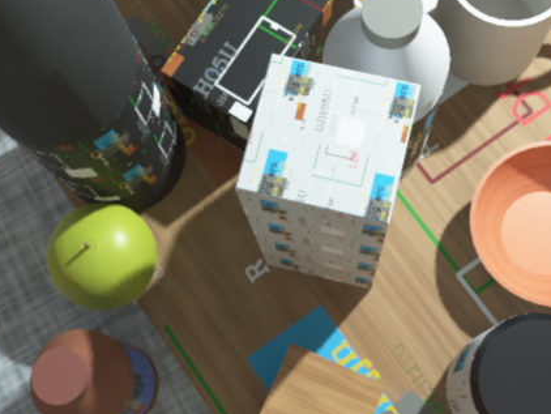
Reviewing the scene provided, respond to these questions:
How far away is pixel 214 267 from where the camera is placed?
1.940ft

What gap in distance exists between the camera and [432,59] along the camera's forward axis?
0.456 m

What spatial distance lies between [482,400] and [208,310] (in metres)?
0.206

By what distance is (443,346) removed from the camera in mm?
568

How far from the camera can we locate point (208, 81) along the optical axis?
21.28 inches

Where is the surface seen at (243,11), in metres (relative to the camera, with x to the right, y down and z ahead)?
(-0.020, -0.124, 0.550)

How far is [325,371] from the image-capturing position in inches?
20.06

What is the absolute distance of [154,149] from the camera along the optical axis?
53.2 centimetres

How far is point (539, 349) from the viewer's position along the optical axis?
0.457 meters

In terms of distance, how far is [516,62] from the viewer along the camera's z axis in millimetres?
576

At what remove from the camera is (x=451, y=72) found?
612mm

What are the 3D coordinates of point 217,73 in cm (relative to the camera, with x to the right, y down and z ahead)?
(-3.6, -8.3, 54.1)

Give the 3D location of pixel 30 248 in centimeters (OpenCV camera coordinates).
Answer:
(-17.1, 2.9, 60.4)
